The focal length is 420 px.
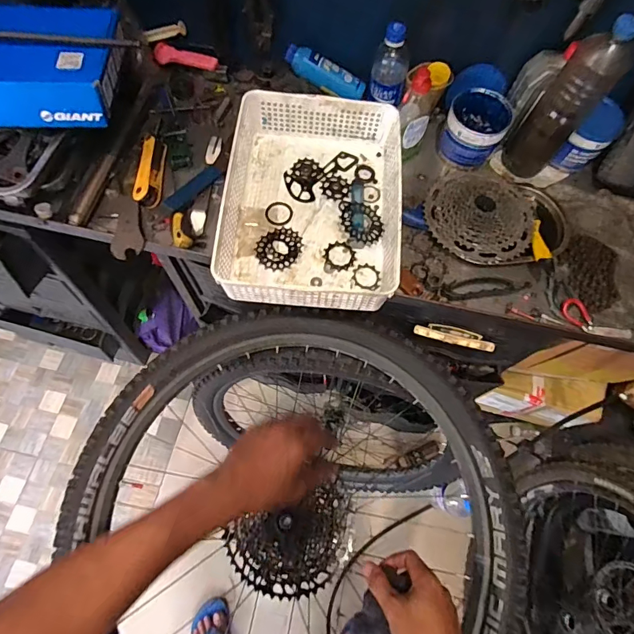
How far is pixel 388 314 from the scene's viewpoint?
29.46 inches

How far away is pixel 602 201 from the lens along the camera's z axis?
709mm

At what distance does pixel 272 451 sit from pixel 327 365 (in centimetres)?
34.3

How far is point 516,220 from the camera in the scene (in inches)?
26.11

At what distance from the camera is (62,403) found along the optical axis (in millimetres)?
1390

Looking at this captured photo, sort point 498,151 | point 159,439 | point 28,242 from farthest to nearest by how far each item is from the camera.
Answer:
point 159,439 → point 28,242 → point 498,151

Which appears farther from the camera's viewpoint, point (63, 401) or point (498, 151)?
point (63, 401)

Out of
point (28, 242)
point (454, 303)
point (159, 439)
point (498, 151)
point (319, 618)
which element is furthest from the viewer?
point (159, 439)

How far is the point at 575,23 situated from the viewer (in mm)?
597

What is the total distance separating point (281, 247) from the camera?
641 mm

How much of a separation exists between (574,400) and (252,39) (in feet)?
3.500

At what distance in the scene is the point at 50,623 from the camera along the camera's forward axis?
1.115ft

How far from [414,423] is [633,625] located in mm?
608

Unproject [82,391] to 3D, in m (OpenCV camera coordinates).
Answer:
(-0.770, 0.240, 1.416)

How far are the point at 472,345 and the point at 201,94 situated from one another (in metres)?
0.682

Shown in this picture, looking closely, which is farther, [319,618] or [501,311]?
[319,618]

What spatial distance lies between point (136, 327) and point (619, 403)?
4.451 ft

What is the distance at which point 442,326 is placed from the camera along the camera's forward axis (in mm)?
746

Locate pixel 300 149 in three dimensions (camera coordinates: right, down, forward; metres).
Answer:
(-0.027, -0.286, 0.704)

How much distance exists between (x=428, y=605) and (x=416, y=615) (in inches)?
0.70

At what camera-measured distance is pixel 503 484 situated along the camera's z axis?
64.6 centimetres

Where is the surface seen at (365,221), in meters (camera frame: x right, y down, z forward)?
(0.076, -0.150, 0.647)

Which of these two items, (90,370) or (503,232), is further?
(90,370)
